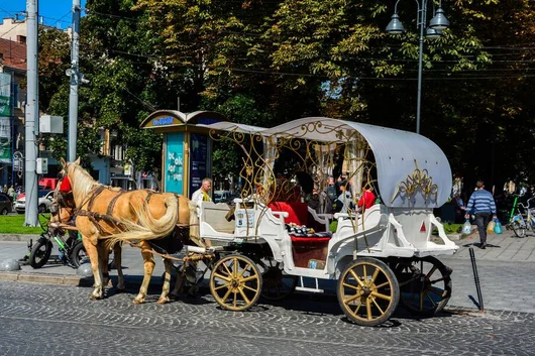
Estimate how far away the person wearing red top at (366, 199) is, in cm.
1019.5
